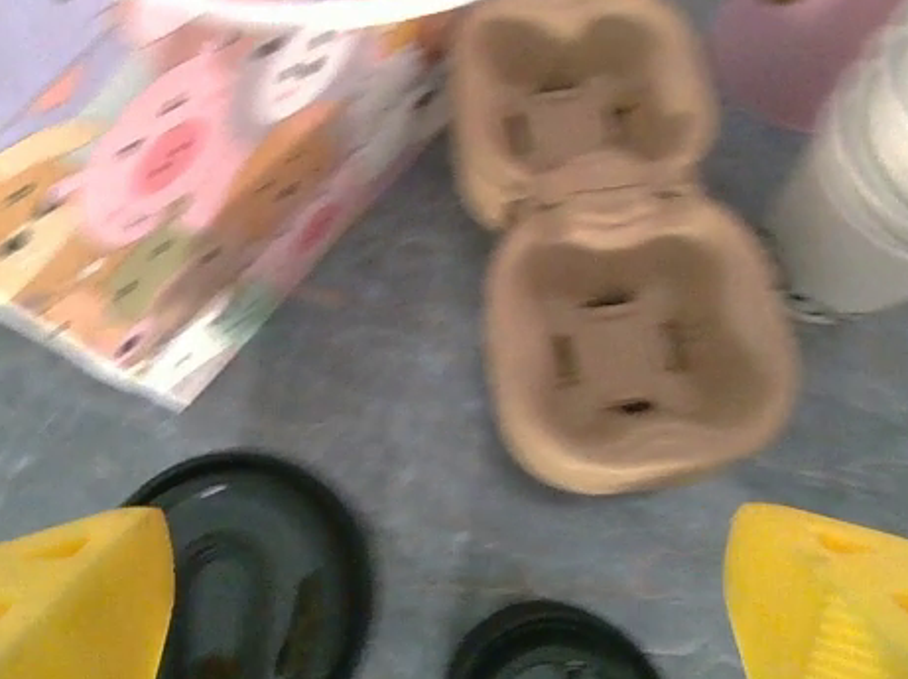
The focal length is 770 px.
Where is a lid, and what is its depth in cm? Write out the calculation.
Position in the image: (544, 666)
Edges: (452, 665), (648, 665)
Span in pixels = 648 - 452 = 196 px
Physical span ≈ 7.3 cm
Distance from the camera = focal length · physical span / span in pixels = 770 · 7.3 / 196 = 28.7 cm
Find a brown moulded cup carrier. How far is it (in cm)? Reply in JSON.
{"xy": [641, 347], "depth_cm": 32.0}
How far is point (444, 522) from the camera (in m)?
0.34
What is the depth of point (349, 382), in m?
0.36
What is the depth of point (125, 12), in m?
0.18
